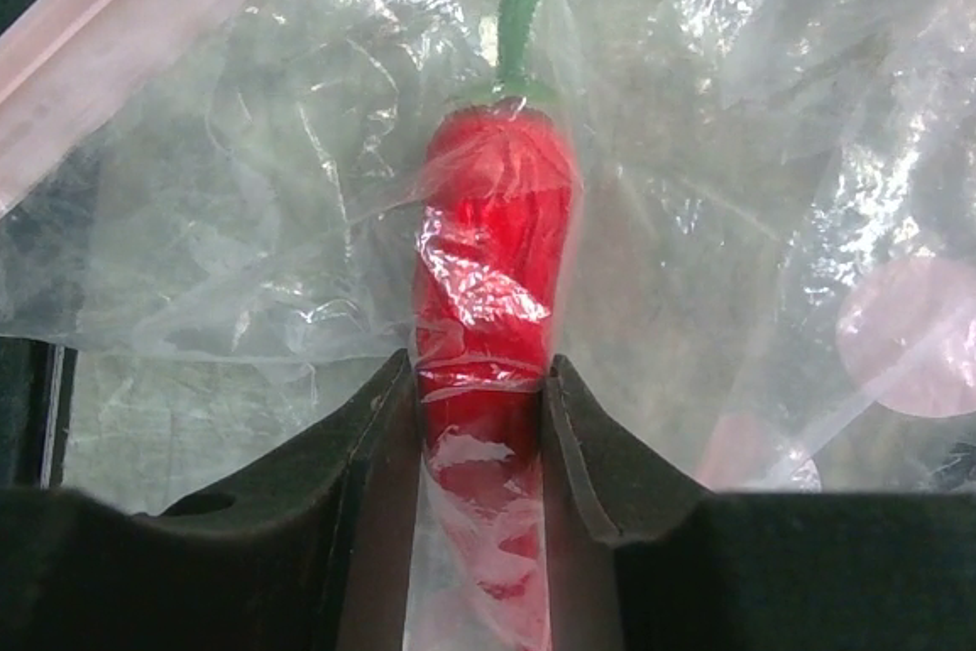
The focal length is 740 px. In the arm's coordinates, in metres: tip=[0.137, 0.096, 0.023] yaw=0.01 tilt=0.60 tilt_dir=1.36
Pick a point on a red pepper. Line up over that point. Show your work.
Red pepper: pixel (498, 175)
Spot straight below the gripper: (480, 372)
Gap right in the picture ≈ 0.000 m
Gap up in the picture ≈ 0.043 m
Picture right, in the arm's axes = (cos(yaw), sin(yaw)) = (cos(0.01), sin(0.01)) = (1.000, 0.010)
Picture up, in the arm's axes = (-sin(yaw), cos(yaw)) = (-0.010, 1.000)
Move = gap right × picture right + gap up × picture up = 0.000 × (1.000, 0.010) + 0.043 × (-0.010, 1.000) = (0.000, 0.043) m
Target = tip + move = (0.137, 0.096) + (0.000, 0.043) = (0.137, 0.139) m
Length of the move = √(0.000² + 0.043²) = 0.043 m
Already lined up (within 0.02 m)? 0.043 ≥ 0.02, so no
